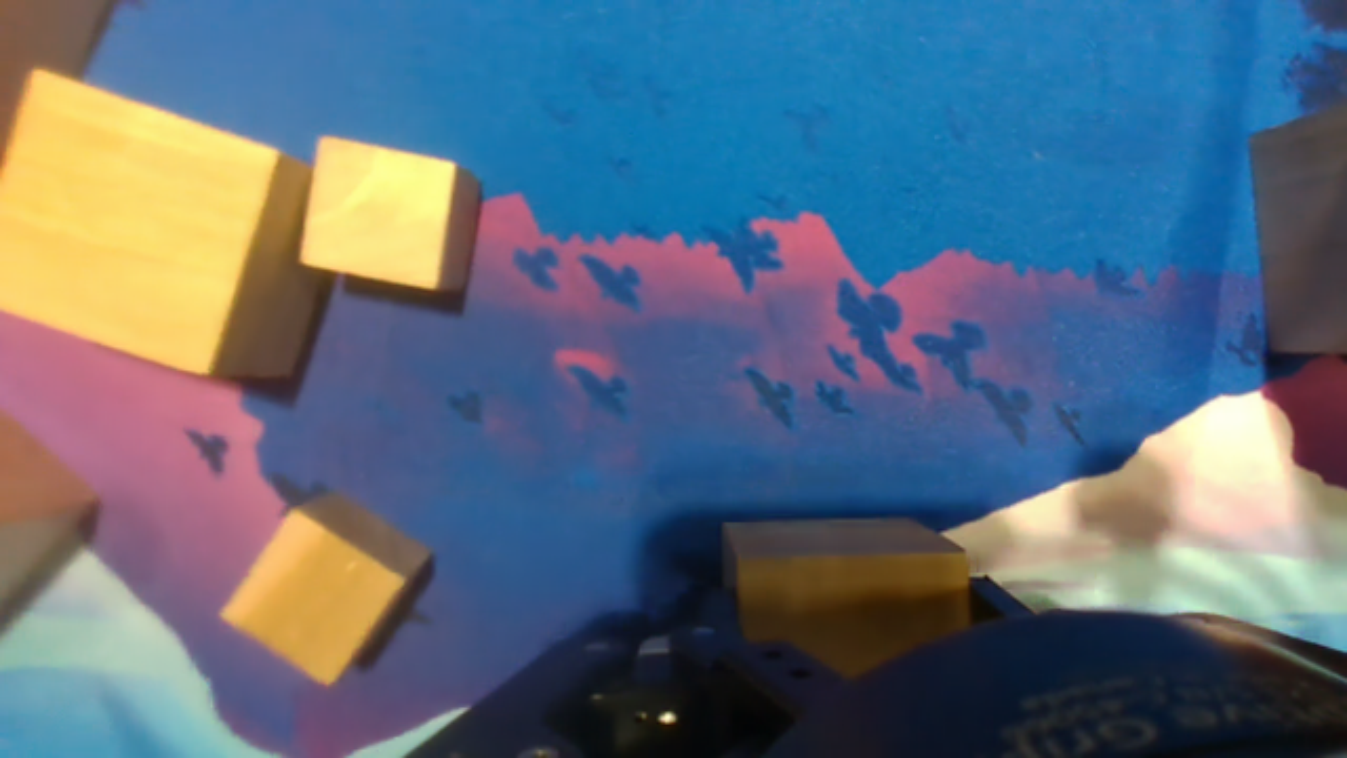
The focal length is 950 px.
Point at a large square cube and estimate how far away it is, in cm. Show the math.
Pixel: (152, 207)
Edge pixels: (119, 348), (196, 122)
Apparent span = √((196 − 119)² + (348 − 122)²) = 239 px
Actual span ≈ 4.7 cm
Depth = focal length × actual span / apparent span = 950 × 4.7 / 239 = 18.7 cm
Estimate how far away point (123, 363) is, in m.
0.238
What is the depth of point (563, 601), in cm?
24.6
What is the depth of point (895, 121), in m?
0.243
